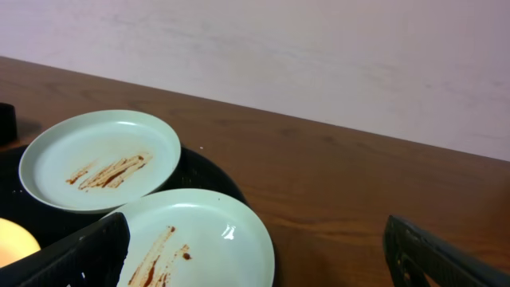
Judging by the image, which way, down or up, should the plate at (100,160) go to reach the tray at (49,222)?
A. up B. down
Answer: B
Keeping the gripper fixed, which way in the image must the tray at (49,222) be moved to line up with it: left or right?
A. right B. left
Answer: A
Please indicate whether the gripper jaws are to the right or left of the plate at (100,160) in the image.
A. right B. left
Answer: A
